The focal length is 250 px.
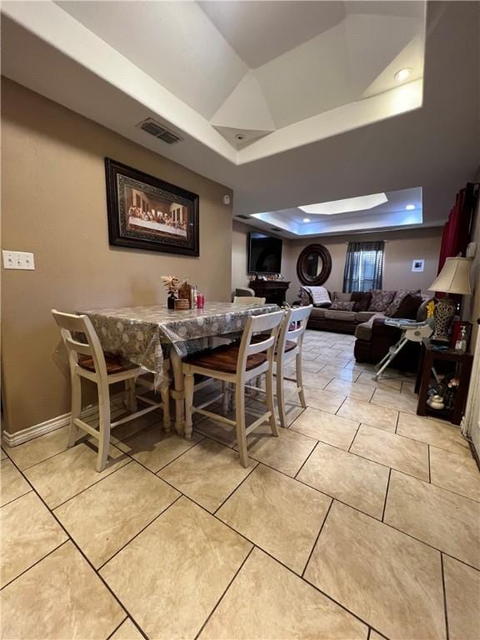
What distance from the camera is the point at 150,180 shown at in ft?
7.23

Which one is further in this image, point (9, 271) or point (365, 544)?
point (9, 271)

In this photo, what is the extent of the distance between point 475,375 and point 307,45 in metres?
2.49

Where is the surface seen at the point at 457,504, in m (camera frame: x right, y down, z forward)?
(1.07, 0.91, 1.22)

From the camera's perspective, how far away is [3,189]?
1.46m

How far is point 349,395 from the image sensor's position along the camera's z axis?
239cm

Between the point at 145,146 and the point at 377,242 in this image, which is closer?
the point at 145,146

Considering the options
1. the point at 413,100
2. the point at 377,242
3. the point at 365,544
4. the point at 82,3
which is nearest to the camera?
the point at 365,544

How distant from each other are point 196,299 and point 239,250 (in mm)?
3740

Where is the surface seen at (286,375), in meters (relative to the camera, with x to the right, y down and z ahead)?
(0.53, 0.64, 2.86)

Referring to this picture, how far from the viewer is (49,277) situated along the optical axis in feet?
5.54

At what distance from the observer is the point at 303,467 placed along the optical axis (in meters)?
1.44

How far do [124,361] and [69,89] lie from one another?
171cm

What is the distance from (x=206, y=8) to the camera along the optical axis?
148cm

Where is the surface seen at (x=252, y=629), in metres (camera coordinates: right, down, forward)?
(0.04, 0.96, 0.77)

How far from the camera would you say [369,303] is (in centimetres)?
560

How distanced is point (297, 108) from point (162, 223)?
149 cm

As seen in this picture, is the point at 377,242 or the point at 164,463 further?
the point at 377,242

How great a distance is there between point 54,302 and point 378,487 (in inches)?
90.5

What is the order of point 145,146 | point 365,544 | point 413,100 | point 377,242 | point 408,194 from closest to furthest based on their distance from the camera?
point 365,544, point 413,100, point 145,146, point 408,194, point 377,242

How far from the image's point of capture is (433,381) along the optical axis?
2.30 metres

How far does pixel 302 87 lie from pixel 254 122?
0.45m

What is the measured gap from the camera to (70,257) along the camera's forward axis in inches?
70.1
